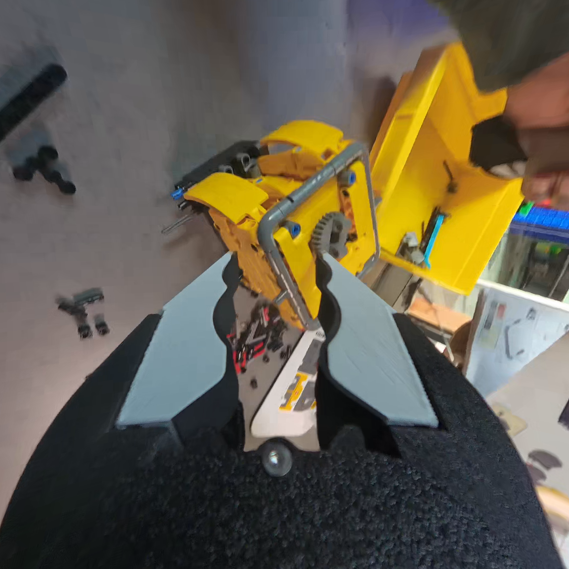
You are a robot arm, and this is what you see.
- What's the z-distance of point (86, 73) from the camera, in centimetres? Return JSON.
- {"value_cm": 14.3}
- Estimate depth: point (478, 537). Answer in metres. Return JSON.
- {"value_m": 0.044}
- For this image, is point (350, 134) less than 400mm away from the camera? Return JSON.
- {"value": true}
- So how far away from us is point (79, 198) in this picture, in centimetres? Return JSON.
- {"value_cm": 15.9}
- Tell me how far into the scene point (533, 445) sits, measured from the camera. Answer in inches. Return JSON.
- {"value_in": 8.5}
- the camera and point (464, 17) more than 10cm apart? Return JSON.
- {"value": true}
